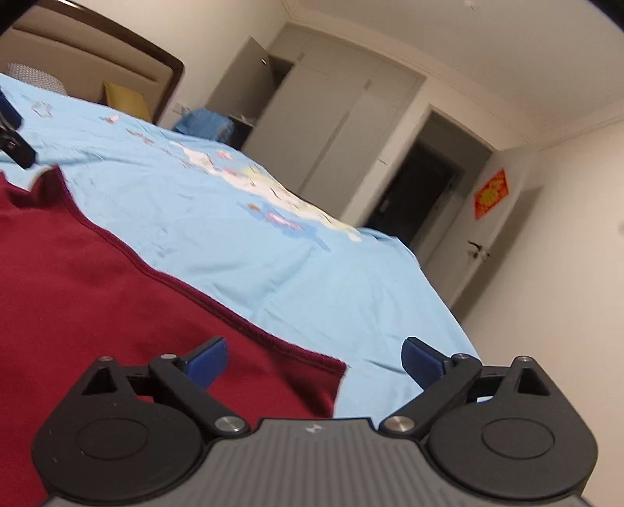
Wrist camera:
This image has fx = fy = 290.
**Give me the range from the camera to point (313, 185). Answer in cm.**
Estimated at 290.8cm.

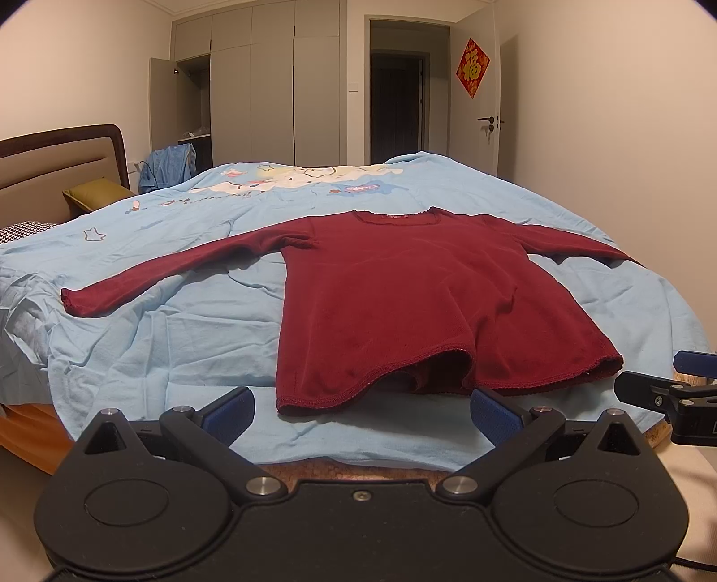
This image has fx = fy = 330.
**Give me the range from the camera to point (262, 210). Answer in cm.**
Estimated at 82.8cm.

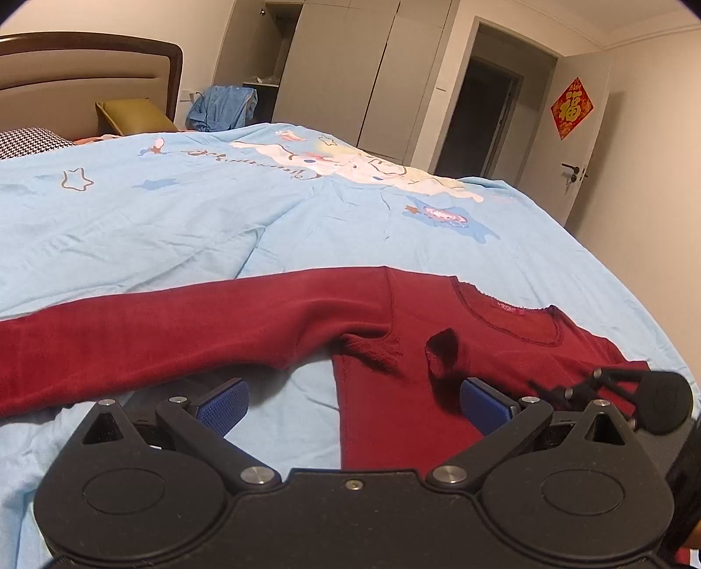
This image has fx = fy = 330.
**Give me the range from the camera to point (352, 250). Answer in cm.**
Estimated at 47.9cm.

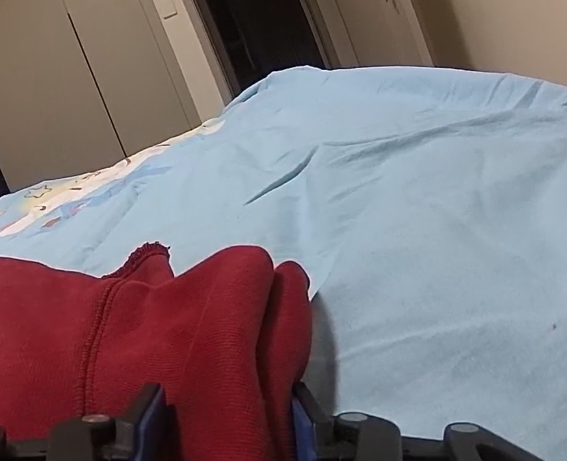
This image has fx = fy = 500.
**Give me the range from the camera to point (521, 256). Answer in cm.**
Estimated at 17.2cm.

